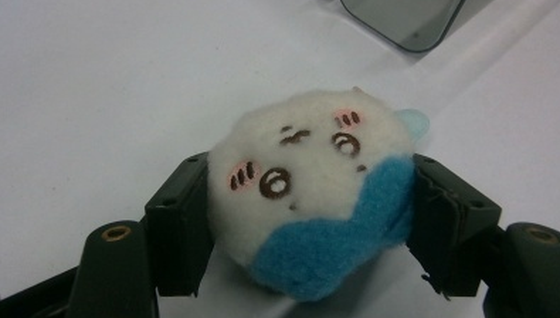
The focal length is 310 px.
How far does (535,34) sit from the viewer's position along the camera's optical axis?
15.4cm

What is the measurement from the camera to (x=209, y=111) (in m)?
0.137

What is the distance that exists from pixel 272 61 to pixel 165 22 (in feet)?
0.217

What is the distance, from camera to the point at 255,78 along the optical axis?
145 millimetres

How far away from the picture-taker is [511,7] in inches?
6.44

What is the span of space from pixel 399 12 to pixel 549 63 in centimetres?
7.6

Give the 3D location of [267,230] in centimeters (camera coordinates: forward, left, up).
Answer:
(7.3, 0.3, -1.7)

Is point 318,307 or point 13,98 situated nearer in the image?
point 318,307

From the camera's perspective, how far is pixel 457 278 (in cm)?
6.9

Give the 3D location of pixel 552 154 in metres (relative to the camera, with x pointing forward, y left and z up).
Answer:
(0.123, -0.109, 0.002)

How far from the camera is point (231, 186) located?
7.8 centimetres

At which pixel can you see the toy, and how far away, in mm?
(311, 199), 69 mm

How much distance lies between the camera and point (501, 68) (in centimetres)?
14.4

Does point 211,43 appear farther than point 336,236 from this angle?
Yes

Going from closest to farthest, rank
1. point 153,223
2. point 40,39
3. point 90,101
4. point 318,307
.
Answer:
1. point 153,223
2. point 318,307
3. point 90,101
4. point 40,39

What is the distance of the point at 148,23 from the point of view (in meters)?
0.166

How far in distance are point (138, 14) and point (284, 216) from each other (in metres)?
0.157
